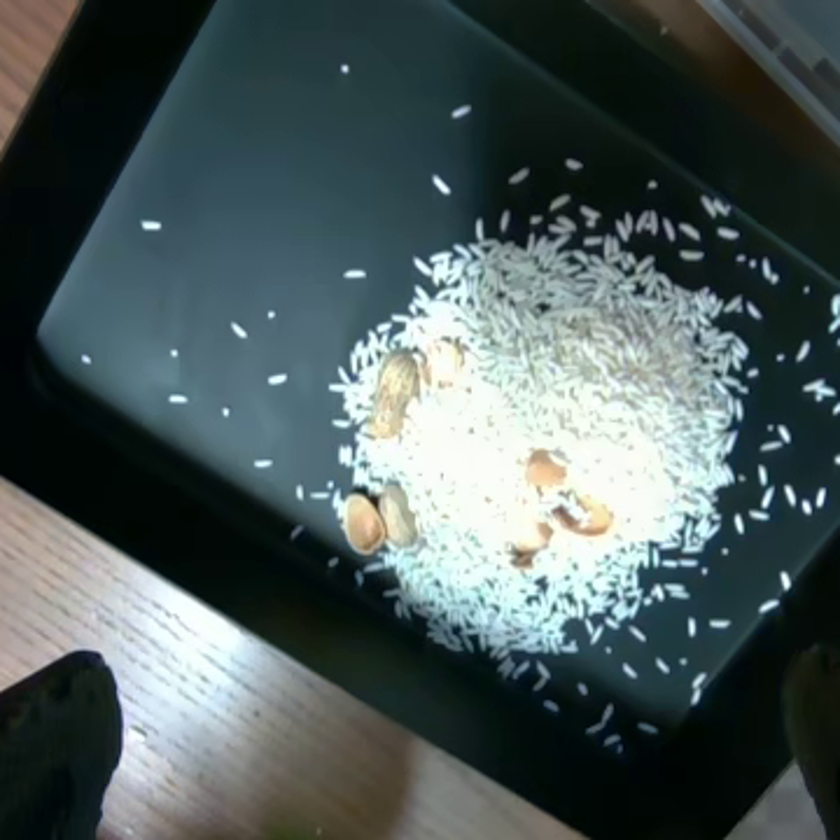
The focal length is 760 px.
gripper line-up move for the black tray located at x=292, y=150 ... 0.05 metres to the left / 0.05 metres up.
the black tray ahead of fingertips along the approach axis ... 0.17 metres.
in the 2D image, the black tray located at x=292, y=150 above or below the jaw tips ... Above.
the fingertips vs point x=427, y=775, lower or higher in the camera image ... Higher.
